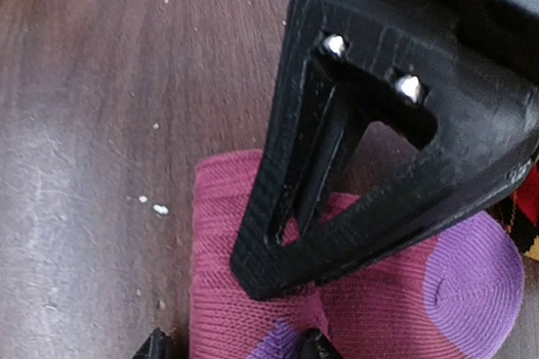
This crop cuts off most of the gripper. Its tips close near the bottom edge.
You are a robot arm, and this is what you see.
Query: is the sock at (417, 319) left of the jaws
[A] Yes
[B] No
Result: B
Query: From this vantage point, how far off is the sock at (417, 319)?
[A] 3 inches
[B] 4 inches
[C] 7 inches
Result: B
